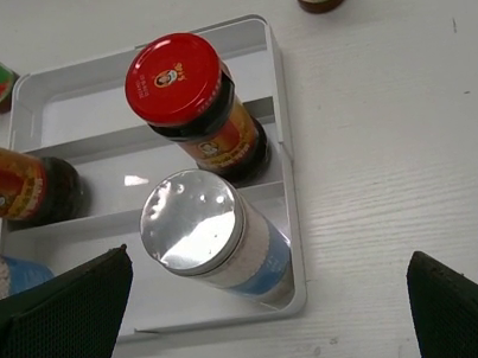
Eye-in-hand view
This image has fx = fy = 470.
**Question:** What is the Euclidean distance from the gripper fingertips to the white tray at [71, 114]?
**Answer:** about 16.4 inches

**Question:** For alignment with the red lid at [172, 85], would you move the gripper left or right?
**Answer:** left

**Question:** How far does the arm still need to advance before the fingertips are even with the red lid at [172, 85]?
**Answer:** about 6.5 inches

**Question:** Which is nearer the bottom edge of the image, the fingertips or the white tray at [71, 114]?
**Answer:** the fingertips

